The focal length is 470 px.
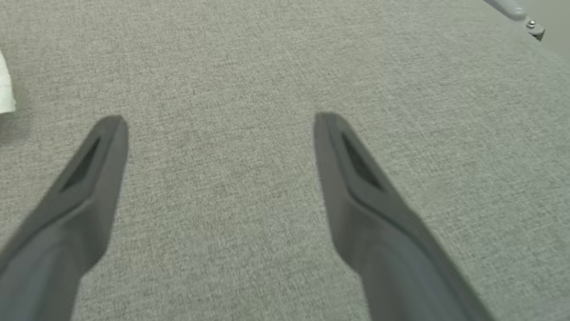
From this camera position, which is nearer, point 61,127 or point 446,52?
point 61,127

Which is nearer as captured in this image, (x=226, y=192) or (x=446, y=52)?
(x=226, y=192)

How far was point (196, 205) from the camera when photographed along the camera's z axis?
0.658 feet

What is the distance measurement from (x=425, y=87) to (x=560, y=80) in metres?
0.087

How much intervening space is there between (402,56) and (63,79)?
197 millimetres

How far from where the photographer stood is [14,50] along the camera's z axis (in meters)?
0.249

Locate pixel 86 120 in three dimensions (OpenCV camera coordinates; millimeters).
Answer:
(-98, -19, 220)

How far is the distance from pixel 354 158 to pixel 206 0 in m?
0.244

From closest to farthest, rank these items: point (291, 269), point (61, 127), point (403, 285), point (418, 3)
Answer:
point (403, 285)
point (291, 269)
point (61, 127)
point (418, 3)

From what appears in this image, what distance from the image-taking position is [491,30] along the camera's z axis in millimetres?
329

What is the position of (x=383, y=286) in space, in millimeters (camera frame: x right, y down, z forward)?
(15, 19, 79)

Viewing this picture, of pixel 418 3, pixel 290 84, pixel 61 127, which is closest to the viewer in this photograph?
pixel 61 127

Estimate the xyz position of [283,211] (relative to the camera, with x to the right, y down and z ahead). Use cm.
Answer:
(-0.1, 2.1, 20.5)

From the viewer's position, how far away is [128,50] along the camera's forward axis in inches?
10.20

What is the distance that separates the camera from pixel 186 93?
24.2cm

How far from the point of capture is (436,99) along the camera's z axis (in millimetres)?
266

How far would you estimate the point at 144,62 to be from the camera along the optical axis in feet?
0.832

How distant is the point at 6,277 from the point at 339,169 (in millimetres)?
59

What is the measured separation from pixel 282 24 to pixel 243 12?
0.028m

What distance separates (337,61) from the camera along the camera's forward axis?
0.277m

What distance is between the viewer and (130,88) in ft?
0.783

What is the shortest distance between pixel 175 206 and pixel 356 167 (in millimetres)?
120

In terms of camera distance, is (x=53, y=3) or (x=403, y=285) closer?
(x=403, y=285)
